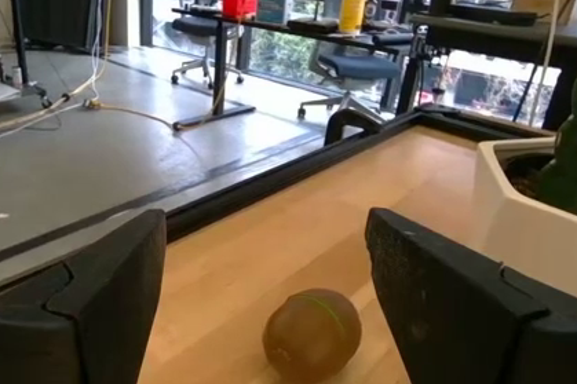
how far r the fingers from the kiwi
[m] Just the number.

0.178

